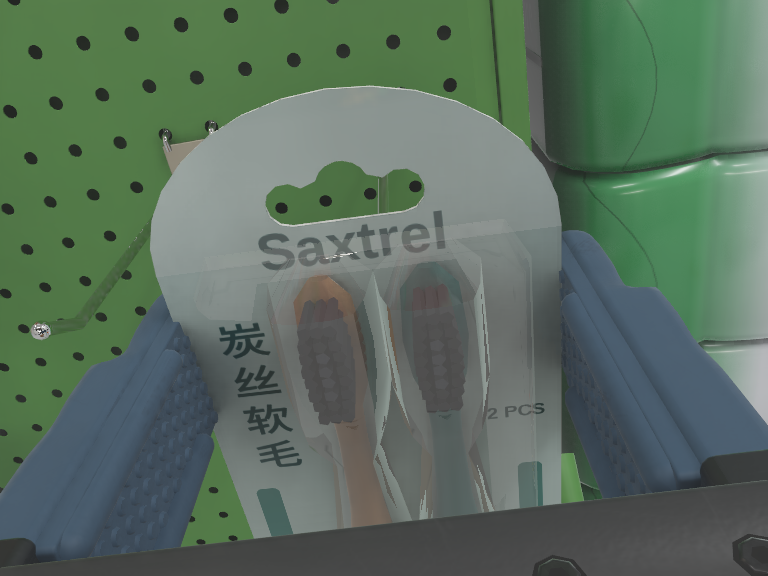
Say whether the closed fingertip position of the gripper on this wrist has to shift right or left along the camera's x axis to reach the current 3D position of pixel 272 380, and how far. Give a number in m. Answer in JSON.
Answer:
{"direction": "left", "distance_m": 0.024}

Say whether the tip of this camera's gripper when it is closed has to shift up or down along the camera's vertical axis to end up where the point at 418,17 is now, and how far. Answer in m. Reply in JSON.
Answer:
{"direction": "up", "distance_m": 0.136}

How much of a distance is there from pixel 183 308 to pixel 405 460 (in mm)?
65

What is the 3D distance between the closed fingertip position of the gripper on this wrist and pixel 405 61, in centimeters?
20.0

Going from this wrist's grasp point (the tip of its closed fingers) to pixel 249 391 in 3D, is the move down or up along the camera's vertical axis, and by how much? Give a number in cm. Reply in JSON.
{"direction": "down", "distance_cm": 1.8}

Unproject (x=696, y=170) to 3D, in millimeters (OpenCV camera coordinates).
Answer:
(188, -71, 382)

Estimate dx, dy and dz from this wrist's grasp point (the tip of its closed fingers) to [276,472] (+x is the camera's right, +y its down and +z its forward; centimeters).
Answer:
(-2.5, 4.0, 0.5)

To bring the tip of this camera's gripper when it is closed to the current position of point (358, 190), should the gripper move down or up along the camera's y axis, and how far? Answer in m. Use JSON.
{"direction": "up", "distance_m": 0.059}

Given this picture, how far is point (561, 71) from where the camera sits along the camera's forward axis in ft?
1.229

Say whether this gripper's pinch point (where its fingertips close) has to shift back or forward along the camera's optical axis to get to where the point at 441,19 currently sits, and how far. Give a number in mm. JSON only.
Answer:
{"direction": "forward", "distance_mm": 152}

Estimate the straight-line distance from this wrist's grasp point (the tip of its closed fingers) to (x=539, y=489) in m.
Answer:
0.062

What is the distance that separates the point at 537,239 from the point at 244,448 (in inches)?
3.37

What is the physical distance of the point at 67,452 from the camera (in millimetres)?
100

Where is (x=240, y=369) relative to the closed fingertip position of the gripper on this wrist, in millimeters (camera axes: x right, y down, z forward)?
(-31, 13, -11)

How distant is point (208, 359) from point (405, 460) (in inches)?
2.13

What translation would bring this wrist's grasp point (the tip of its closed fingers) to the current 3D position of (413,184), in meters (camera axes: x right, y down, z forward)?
(0.019, -0.067, 0.223)

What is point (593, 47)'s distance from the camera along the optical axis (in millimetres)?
354

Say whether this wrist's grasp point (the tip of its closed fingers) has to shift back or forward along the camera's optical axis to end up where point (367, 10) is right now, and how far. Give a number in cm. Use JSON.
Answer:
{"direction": "forward", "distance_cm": 15.1}

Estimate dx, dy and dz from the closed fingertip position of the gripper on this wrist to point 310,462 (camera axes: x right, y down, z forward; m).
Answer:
(-0.017, 0.037, 0.003)

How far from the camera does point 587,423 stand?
0.395 ft
